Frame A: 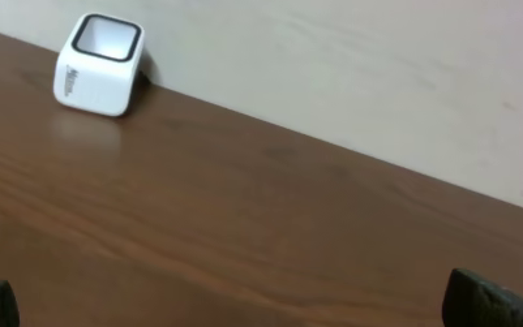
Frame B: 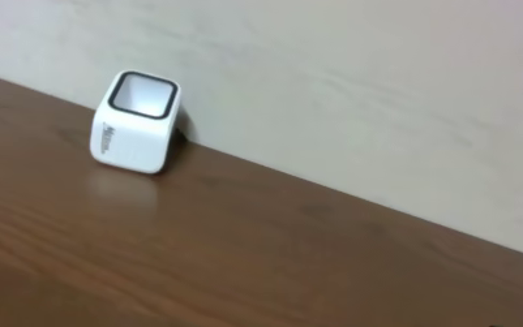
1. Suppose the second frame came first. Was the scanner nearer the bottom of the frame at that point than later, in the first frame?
yes
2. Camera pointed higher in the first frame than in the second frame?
no
